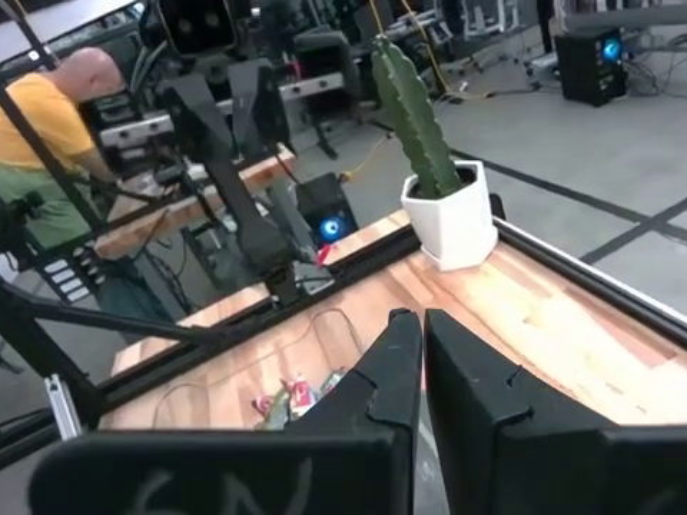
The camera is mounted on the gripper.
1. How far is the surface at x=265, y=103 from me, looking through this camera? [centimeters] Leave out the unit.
32.4
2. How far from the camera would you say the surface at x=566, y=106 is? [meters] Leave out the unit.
3.405
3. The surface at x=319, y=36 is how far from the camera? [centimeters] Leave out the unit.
33.1
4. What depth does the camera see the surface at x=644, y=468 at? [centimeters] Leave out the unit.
3.3
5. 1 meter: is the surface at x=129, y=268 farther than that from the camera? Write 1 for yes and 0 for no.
1
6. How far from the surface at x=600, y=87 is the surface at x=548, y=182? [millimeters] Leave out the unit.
1122
